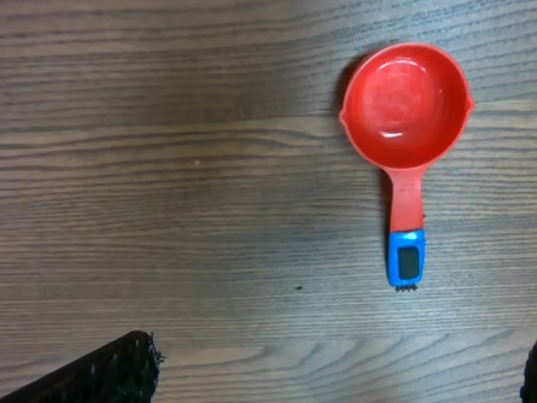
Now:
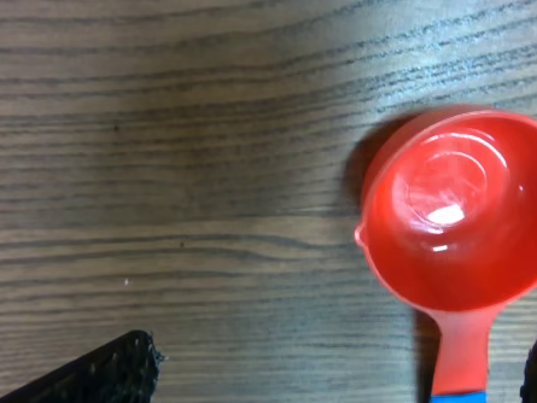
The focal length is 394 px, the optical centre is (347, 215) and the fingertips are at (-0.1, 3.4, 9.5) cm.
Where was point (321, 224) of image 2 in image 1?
[320, 122]
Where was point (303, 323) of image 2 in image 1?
[308, 191]
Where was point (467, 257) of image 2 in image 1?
[412, 140]
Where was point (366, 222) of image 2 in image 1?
[345, 111]
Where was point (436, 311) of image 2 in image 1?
[389, 168]
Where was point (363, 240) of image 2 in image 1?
[344, 120]
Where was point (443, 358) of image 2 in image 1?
[395, 205]
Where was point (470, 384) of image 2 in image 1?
[412, 224]
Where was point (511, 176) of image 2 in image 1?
[433, 87]
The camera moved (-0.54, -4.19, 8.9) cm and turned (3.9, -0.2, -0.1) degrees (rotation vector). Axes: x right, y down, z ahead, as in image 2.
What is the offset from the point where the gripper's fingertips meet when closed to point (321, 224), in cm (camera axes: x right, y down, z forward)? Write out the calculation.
Match in image 1: (320, 122)
Lens distortion: small
Corrected for the turn = (320, 122) rotated by (-3.9, 0.2, 0.1) degrees = (322, 150)
Disparity in y = 150 - 224 = -74 px
Pixels from centre = 150 - 215 = -65 px
Depth = (focal length * move down - pixels from centre * move ahead) / disparity = (394 * (-4.19) - (-65) * 8.9) / (-74) = (-1650.86 - (-578.5)) / (-74) = -1072.36 / (-74) = 14.5 cm
Right of the camera = (x - centre x) * depth / focal length = (321 - 347) * 14.5 / 394 = -1.0 cm
Down from the camera = (y - centre y) * depth / focal length = (224 - 215) * 14.5 / 394 = 0.3 cm
From the fingertips = (right, down, depth) - fingertips = (-1.0, 0.3, 14.5) - (-0.1, 3.4, 9.5) = (-0.9, -3.1, 5.0) cm
Between the fingers? no
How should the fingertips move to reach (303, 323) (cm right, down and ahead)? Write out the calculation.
Match in image 1: (308, 191)
Lens distortion: small
Corrected for the turn = (308, 191) rotated by (-3.9, 0.2, 0.1) degrees = (309, 218)
Disparity in y = 218 - 323 = -105 px
Pixels from centre = 218 - 215 = 3 px
Depth = (focal length * move down - pixels from centre * move ahead) / disparity = (394 * (-4.19) - 3 * 8.9) / (-105) = (-1650.86 - 26.7) / (-105) = -1677.56 / (-105) = 16.0 cm
Right of the camera = (x - centre x) * depth / focal length = (303 - 347) * 16.0 / 394 = -1.8 cm
Down from the camera = (y - centre y) * depth / focal length = (323 - 215) * 16.0 / 394 = 4.4 cm
From the fingertips = (right, down, depth) - fingertips = (-1.8, 4.4, 16.0) - (-0.1, 3.4, 9.5) = (-1.7, 1.0, 6.5) cm
Between the fingers? no
